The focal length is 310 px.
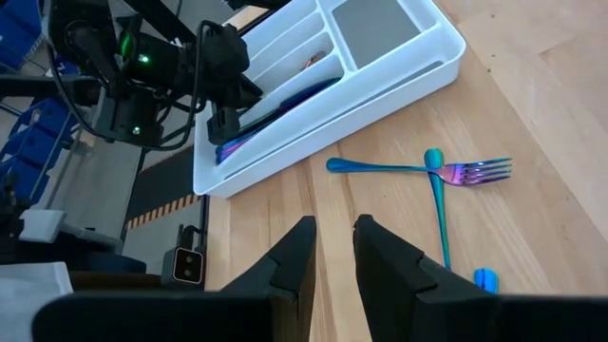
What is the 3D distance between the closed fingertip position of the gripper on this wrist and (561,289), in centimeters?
23.1

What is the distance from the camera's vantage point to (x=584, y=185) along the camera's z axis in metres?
0.251

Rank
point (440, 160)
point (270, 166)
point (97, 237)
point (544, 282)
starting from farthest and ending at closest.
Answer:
point (97, 237) > point (270, 166) > point (440, 160) > point (544, 282)

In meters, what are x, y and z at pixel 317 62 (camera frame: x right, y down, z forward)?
(0.017, -0.153, 0.426)

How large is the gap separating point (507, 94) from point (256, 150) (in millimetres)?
315

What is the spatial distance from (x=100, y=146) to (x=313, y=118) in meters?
3.297

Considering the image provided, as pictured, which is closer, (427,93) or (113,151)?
(427,93)

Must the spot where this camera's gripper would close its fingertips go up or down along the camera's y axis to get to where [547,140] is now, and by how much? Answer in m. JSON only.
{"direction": "up", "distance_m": 0.048}

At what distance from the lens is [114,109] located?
1.187 ft

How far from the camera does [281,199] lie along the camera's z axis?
413 millimetres

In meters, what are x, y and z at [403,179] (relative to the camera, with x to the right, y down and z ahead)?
(0.107, 0.007, 0.336)

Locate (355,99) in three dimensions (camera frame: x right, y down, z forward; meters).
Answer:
(0.066, -0.096, 0.405)

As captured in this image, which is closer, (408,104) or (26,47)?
(408,104)

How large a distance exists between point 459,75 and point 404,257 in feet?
1.154

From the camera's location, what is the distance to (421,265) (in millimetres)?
69

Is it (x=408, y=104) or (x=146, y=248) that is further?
(x=146, y=248)

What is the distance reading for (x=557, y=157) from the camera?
0.270 metres

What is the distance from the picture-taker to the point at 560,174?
10.36 inches

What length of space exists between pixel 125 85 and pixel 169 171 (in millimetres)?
1917

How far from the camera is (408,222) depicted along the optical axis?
0.313 meters

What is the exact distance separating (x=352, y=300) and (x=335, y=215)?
0.096m

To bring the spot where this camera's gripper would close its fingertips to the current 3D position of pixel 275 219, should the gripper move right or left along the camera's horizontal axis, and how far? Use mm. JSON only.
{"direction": "left", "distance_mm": 49}

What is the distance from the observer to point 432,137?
0.341 m

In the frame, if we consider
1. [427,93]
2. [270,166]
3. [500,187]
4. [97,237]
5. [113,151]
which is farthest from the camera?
[113,151]

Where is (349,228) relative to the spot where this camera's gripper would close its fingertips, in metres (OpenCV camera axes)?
(0.038, 0.044, 0.234)

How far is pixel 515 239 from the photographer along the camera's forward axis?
25.9cm

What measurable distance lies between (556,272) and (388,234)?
9.24 inches
